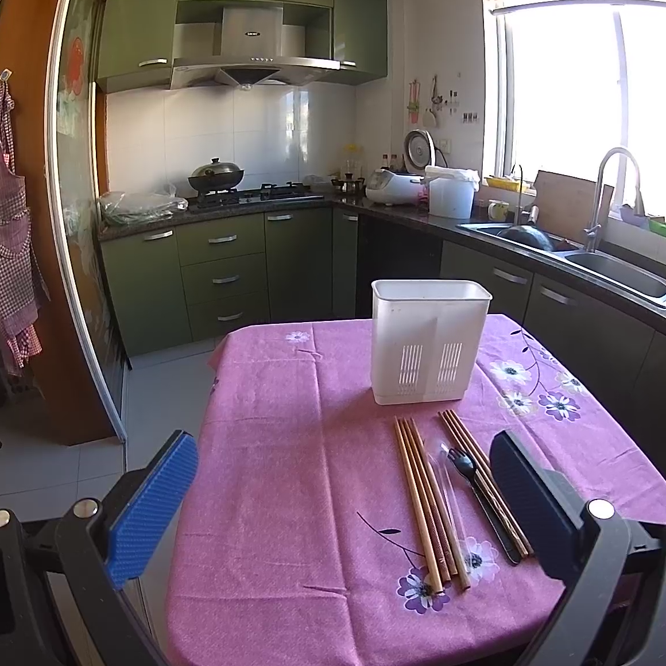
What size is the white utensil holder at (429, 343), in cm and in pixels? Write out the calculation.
Physical size: about 16.5 cm
Opposite edges: (429, 402), (431, 279)
Size in the image = sqrt((431 - 429)^2 + (402 - 279)^2) = 123 px
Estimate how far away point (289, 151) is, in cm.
216.3
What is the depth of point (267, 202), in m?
1.754
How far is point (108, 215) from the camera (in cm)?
142.3
